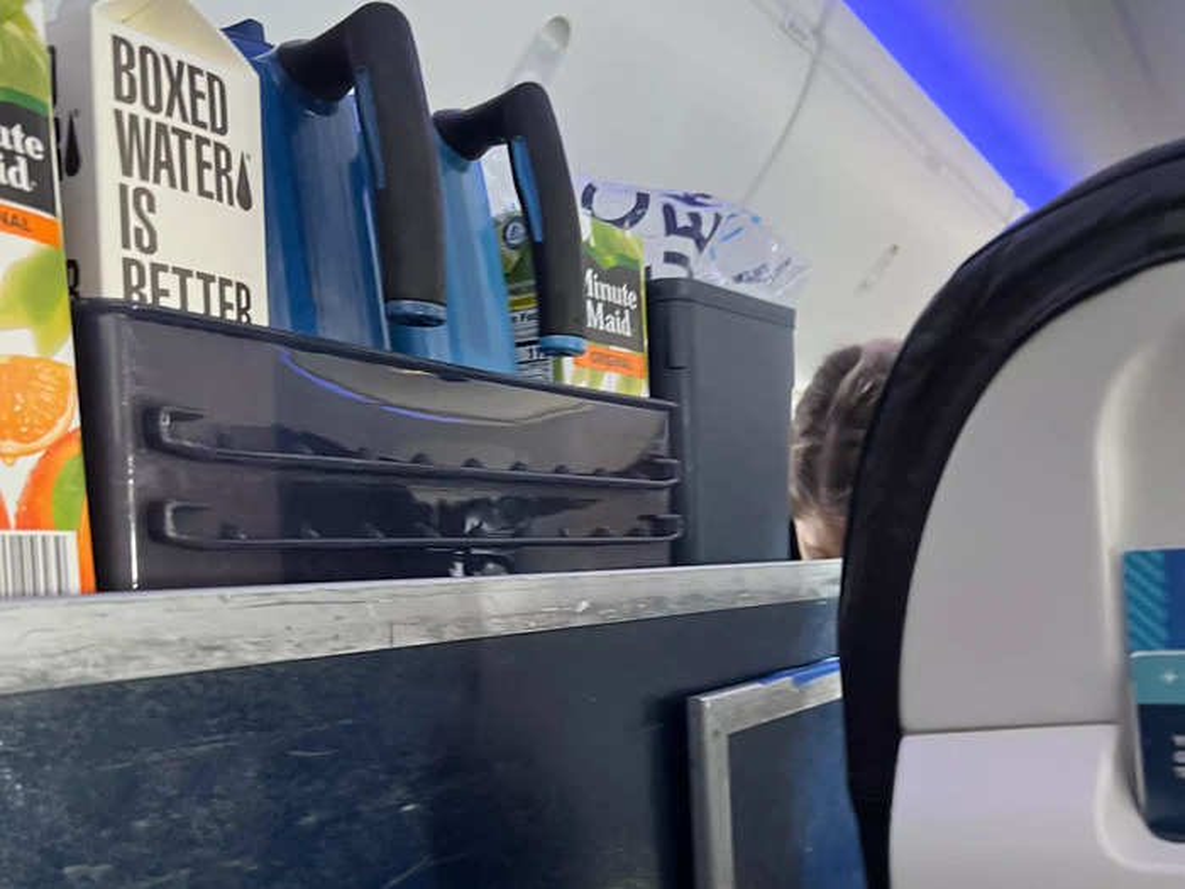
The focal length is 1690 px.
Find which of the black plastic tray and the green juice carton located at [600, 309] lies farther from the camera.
The green juice carton.
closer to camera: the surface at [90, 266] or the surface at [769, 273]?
The surface at [90, 266].
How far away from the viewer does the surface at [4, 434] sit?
74.0 centimeters.
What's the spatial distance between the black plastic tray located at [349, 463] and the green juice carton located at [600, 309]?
30.0 centimeters.
